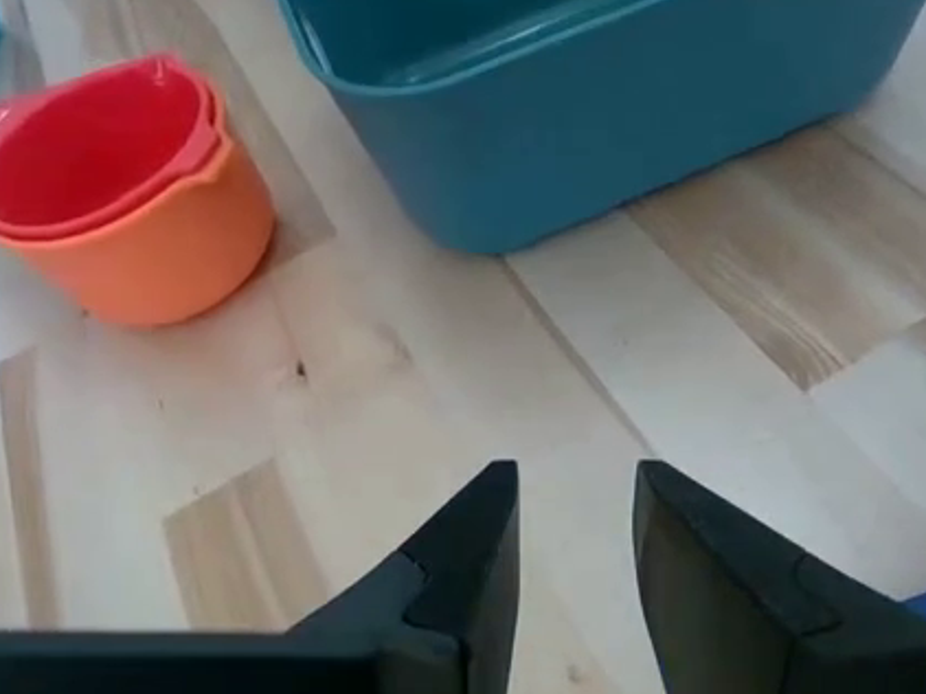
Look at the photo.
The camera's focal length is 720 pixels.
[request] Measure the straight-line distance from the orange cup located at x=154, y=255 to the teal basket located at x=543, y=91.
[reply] I get 128 millimeters.
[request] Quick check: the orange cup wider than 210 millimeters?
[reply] no
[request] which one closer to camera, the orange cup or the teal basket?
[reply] It looks like the teal basket is nearer.
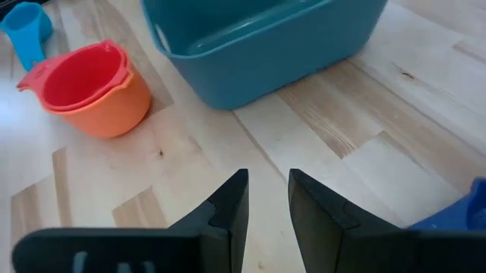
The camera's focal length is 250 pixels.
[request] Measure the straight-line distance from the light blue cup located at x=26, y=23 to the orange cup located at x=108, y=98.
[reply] I get 307 millimeters.
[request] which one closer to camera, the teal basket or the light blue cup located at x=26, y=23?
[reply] It looks like the teal basket is nearer.
